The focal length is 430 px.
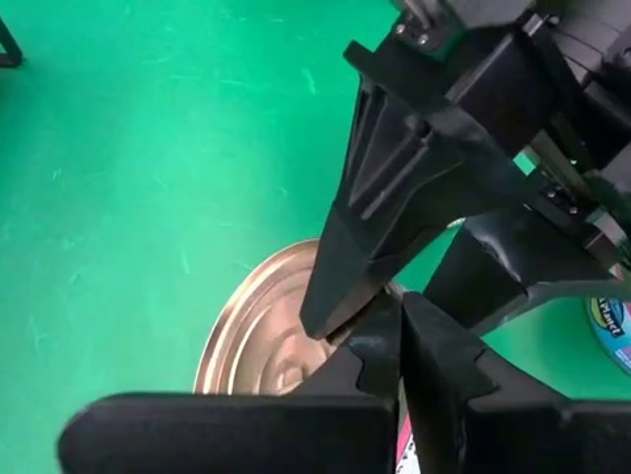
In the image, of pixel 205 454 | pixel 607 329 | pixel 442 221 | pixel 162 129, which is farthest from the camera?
pixel 162 129

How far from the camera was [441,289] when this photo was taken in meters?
0.146

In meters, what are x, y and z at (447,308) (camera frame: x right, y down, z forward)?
(0.045, 0.024, 0.142)

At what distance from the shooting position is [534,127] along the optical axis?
9.2cm

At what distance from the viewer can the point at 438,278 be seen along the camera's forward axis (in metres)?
0.149

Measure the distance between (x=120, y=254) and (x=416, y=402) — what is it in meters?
0.180

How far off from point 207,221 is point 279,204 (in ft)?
0.129

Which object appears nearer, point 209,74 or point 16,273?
point 16,273

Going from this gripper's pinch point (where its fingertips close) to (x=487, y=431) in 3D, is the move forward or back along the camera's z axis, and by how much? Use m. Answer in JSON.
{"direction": "back", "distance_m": 0.061}

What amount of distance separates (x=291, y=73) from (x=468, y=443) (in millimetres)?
280

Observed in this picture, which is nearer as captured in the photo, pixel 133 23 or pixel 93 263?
pixel 93 263

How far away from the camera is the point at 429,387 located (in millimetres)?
68

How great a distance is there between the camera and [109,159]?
0.798 ft

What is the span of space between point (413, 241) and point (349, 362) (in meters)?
0.047

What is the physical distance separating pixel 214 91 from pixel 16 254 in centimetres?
14.3

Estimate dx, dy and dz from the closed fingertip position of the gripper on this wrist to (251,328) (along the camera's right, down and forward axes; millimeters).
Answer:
(-38, 7, 21)

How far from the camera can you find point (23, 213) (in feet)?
0.728

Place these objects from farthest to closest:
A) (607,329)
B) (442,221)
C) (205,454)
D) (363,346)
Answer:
(607,329) > (442,221) > (363,346) > (205,454)

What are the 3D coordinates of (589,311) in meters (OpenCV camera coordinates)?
(0.144, 0.039, 0.211)

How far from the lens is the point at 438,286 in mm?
148

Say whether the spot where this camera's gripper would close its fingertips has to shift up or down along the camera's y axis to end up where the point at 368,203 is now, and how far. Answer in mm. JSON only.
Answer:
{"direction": "up", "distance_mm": 28}

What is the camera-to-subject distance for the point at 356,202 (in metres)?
0.109

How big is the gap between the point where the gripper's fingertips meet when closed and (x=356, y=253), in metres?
0.018

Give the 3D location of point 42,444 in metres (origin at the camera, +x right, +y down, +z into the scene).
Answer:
(-0.105, 0.080, 0.172)

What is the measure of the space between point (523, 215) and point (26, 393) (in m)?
0.205

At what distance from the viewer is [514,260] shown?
134mm

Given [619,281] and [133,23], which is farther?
[133,23]
